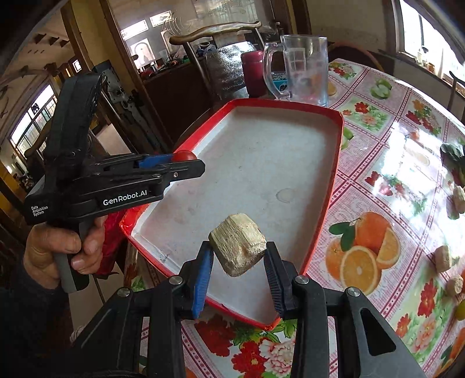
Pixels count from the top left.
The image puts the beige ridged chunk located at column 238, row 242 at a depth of 0.108 m.
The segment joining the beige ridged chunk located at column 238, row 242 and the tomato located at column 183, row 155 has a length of 0.121 m.
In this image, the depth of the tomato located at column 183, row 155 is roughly 0.183 m.
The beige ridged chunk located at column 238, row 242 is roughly 0.032 m across.
